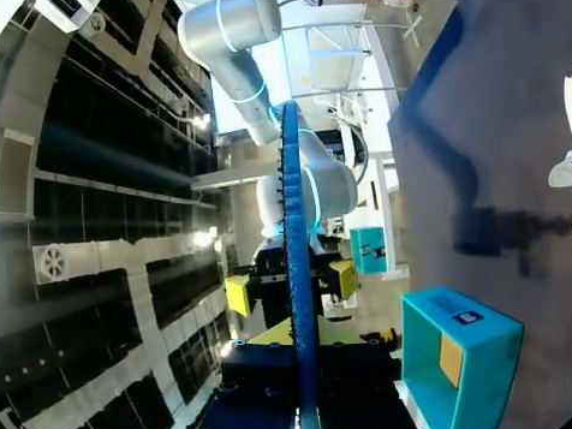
Operator: Ranking point (518,186) and point (106,114) by distance from the camera, which comes out farther? Answer in a sentence.
Robot: It would be point (106,114).
Operator: Quick one: depth of point (168,172) (m)? Answer in a sentence.
Robot: It's about 5.95 m away.
Operator: Figure out whether point (436,155) or point (162,338) is nearer the camera. Tell me briefly.
Robot: Looks like point (436,155).
Operator: Checking: how far is point (377,93) from my camera right now (m)? Answer in a sentence.
Robot: I'd say 2.69 m.
Operator: I want to know how far point (180,129) is from the camera. Use m. Tell me briefly.
Robot: Depth: 6.31 m.
